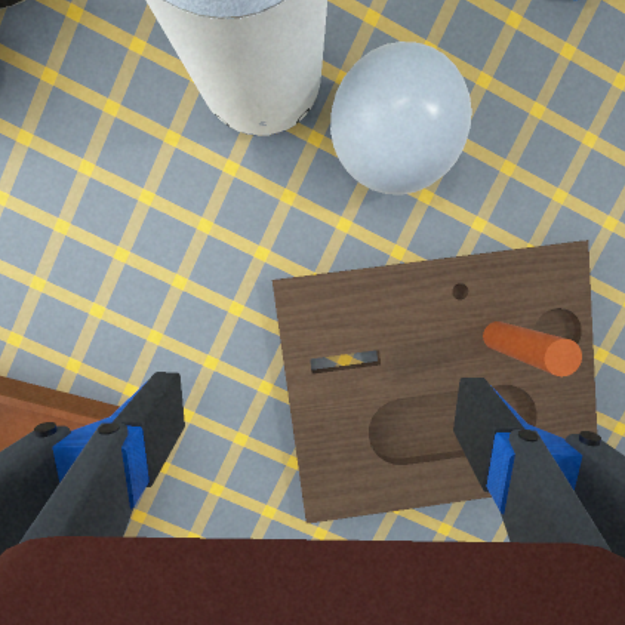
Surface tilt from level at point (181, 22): 90°
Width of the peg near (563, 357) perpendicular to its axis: 1.6 cm
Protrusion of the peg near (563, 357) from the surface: 6.6 cm
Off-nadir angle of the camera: 5°
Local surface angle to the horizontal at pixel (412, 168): 52°
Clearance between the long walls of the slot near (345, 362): 0.9 cm
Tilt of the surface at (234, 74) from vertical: 0°
